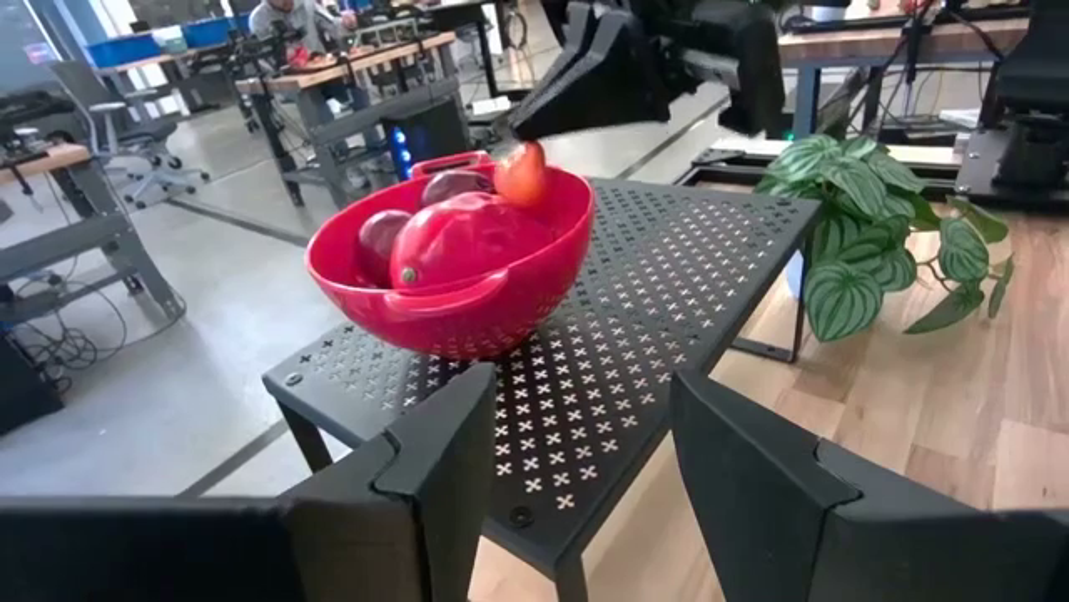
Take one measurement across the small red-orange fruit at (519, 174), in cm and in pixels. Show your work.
Actual size ~ 3.0 cm
Opposite edges: (495, 174), (547, 174)
Size in the image = 547 - 495 = 52 px
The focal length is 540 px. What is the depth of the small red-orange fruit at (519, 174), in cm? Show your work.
Depth = focal length * actual size / size in the image = 540 * 3.0 / 52 = 31.2 cm
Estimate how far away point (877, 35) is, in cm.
149.3
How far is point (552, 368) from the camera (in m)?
0.282
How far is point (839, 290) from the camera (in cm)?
40.4
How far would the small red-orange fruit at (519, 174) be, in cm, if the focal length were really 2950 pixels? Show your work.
Depth = focal length * actual size / size in the image = 2950 * 3.0 / 52 = 170.2 cm
